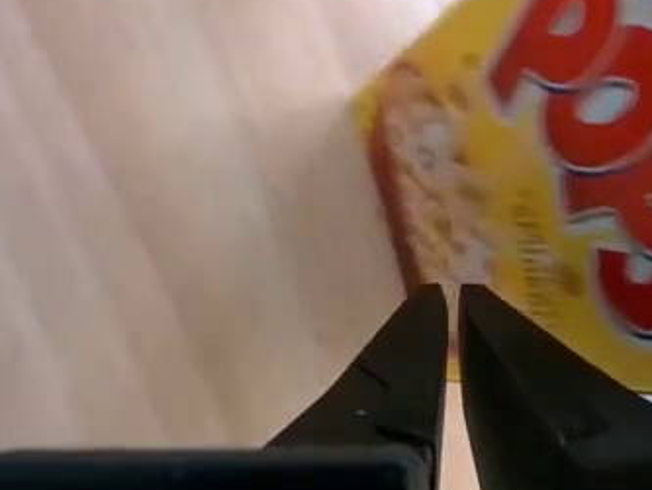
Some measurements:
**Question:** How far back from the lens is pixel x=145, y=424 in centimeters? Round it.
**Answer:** 13

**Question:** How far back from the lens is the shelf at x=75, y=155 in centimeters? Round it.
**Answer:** 13

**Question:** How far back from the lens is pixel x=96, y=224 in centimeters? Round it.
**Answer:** 13

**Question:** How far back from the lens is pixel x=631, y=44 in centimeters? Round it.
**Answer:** 8

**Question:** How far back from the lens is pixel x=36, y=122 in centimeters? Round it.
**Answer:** 13

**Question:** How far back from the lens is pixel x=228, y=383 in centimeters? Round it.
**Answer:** 14

